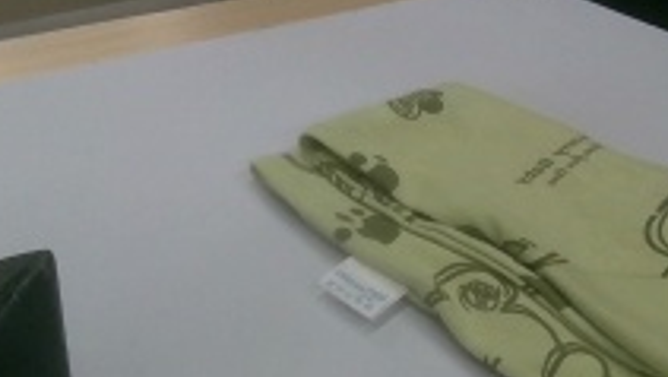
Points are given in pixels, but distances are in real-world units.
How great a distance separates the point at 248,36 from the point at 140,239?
20.4 centimetres

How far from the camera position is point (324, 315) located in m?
0.242

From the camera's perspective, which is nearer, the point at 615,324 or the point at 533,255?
the point at 615,324

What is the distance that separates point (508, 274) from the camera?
0.801ft

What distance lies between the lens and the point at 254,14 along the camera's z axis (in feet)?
1.663

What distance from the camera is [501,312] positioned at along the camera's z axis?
23.4 centimetres

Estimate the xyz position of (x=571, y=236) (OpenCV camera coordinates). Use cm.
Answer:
(9.0, 1.8, 26.1)

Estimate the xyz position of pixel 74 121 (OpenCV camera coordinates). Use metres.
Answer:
(-0.124, -0.031, 0.327)

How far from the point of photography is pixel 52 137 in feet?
1.032

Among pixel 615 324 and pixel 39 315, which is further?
pixel 615 324

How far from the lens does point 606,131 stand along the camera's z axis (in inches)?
15.09

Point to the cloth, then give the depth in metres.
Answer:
(552, 264), 0.242 metres

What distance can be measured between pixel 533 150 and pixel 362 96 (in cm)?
11.0

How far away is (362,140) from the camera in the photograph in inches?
12.33

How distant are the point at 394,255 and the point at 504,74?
0.698 ft

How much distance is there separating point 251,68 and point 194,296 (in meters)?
0.186

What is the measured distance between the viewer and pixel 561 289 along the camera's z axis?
236 mm

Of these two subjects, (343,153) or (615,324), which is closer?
(615,324)
